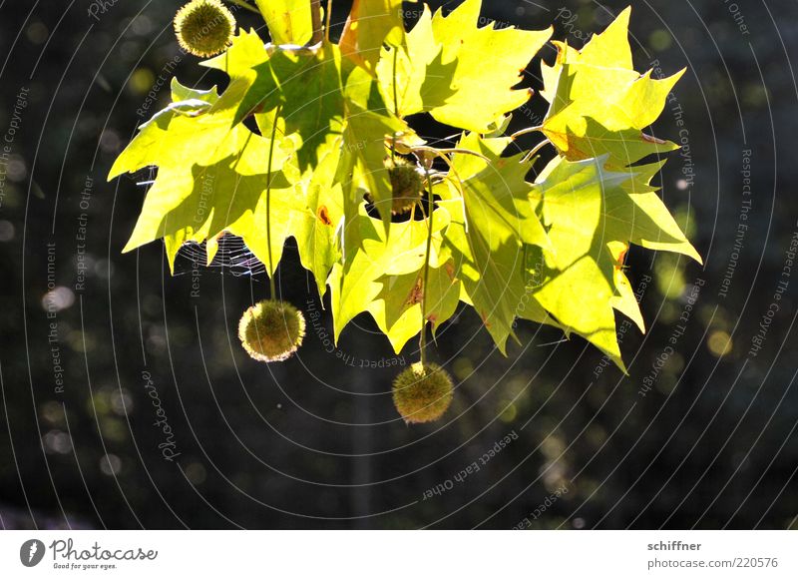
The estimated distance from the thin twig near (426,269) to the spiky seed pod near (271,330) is 81 millimeters.
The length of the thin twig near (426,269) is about 84 millimeters.
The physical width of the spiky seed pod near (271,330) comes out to 29 millimeters.
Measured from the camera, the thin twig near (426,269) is 569 millimeters away.
